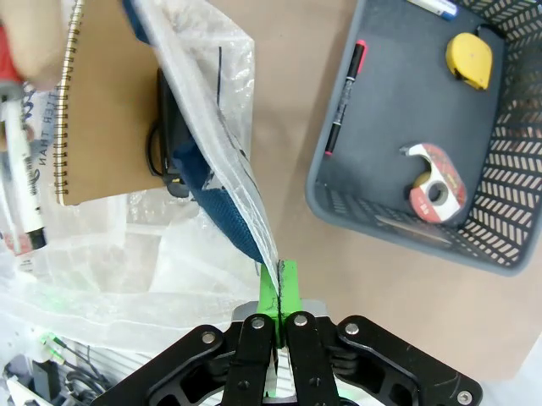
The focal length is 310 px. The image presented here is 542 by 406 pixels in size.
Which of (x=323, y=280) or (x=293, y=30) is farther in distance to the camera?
(x=323, y=280)

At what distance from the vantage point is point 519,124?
0.839ft

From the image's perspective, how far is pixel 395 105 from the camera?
316 mm

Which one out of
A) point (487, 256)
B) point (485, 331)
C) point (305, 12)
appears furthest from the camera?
point (485, 331)

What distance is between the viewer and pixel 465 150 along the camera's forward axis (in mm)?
318

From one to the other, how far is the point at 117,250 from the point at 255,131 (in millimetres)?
236

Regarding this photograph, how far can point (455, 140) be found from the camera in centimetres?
31.7

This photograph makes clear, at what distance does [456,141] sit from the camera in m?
0.32

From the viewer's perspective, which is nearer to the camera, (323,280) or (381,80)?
(381,80)

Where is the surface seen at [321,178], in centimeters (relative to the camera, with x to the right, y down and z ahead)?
(5.5, -3.3, 33.6)

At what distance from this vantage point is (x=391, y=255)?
1.140ft

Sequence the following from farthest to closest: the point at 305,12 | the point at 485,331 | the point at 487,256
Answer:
the point at 485,331 → the point at 305,12 → the point at 487,256

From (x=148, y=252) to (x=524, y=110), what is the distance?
484mm

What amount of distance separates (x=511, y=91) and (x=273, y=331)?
0.39 m

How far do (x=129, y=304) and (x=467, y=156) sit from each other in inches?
19.12

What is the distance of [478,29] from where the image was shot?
0.28m

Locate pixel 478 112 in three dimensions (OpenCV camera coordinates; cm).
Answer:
(25.8, -11.9, 30.8)

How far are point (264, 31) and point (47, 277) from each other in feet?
1.56

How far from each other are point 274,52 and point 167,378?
1.089ft

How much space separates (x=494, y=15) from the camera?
257 millimetres

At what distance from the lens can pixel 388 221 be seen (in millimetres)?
266

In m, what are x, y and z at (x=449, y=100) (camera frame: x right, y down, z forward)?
(0.213, -0.130, 0.309)

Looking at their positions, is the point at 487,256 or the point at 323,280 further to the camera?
the point at 323,280
